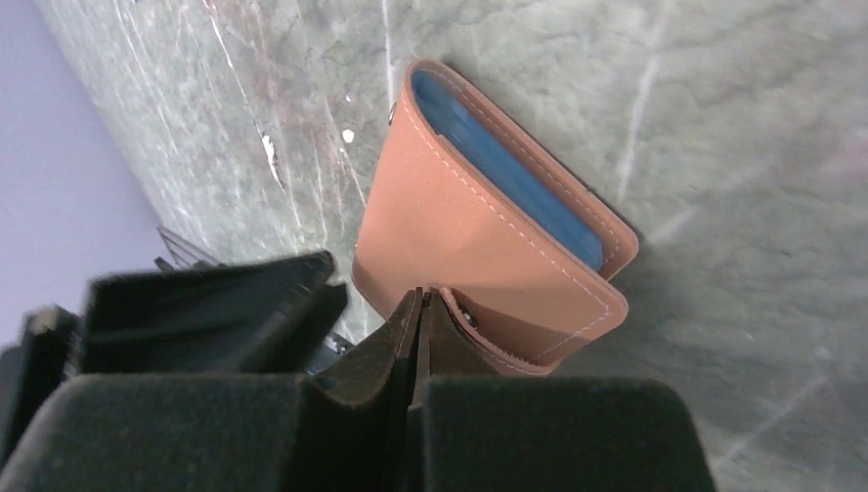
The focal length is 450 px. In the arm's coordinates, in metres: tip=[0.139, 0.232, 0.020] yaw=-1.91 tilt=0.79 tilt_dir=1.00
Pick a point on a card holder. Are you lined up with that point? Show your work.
Card holder: pixel (489, 230)
Where the gripper would land if lowered straight down: (459, 274)
Gap right in the picture ≈ 0.026 m
Gap up in the picture ≈ 0.044 m
Picture right, in the arm's axes = (cos(yaw), sin(yaw)) = (cos(-1.91), sin(-1.91)) = (-0.333, -0.943)
Picture up, in the arm's axes = (-sin(yaw), cos(yaw)) = (0.943, -0.333)
Move = gap right × picture right + gap up × picture up = 0.026 × (-0.333, -0.943) + 0.044 × (0.943, -0.333) = (0.033, -0.039) m
Goal = tip + move = (0.139, 0.232) + (0.033, -0.039) = (0.172, 0.193) m
Distance to move = √(0.033² + (-0.039)²) = 0.051 m
Lined up (within 0.02 m)? 0.051 ≥ 0.02, so no
